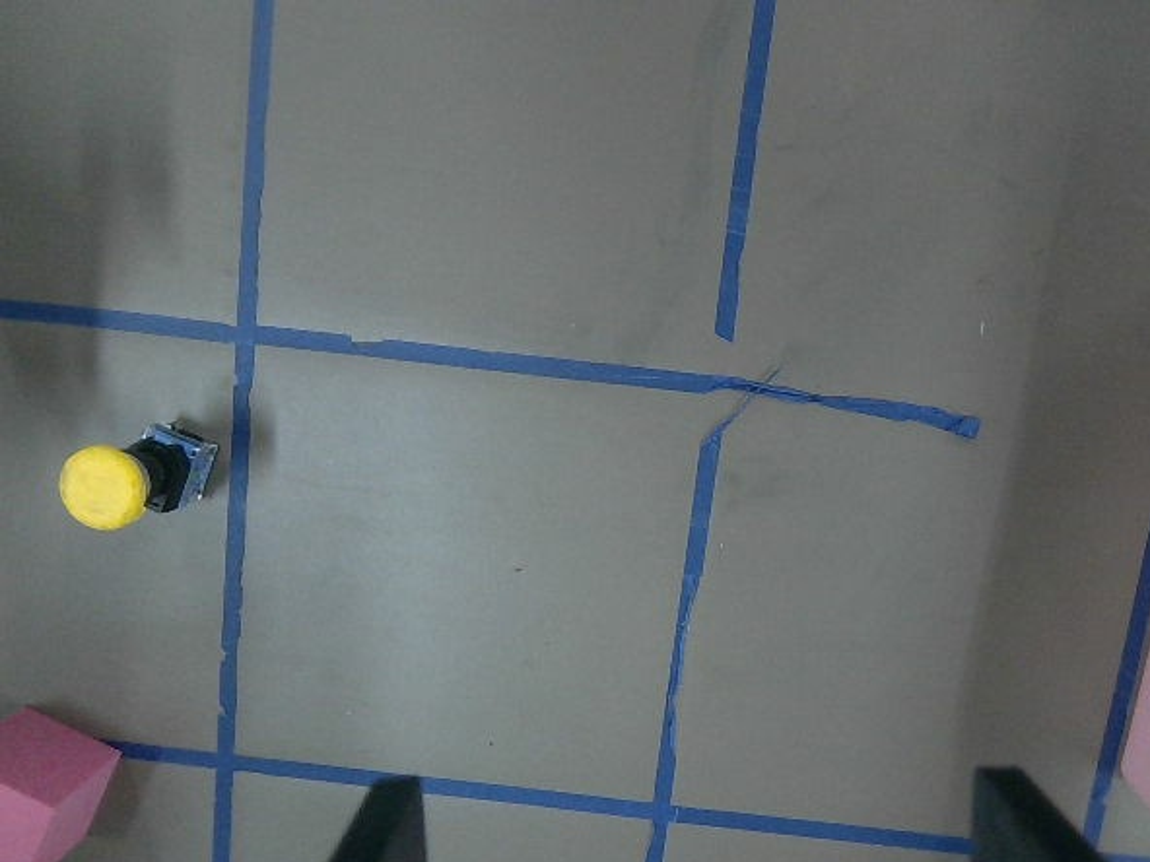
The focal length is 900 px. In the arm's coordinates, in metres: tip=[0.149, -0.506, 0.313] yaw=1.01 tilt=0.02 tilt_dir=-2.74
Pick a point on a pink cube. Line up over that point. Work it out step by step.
Pink cube: at (53, 767)
Where the gripper would land: (663, 524)
Gap right in the image ≈ -0.320 m
Gap up in the image ≈ -0.117 m
Image right, in the arm's axes = (cos(yaw), sin(yaw)) = (cos(1.01), sin(1.01)) = (0.532, 0.847)
Image up, in the arm's axes = (-sin(yaw), cos(yaw)) = (-0.847, 0.532)
Move = gap right · image right + gap up · image up = -0.320 · (0.532, 0.847) + (-0.117) · (-0.847, 0.532) = (-0.071, -0.333) m
Goal = tip + move = (0.149, -0.506) + (-0.071, -0.333) = (0.078, -0.839) m
Length of the move = √((-0.071)² + (-0.333)²) = 0.340 m
Already lined up (within 0.02 m)? 0.340 ≥ 0.02, so no
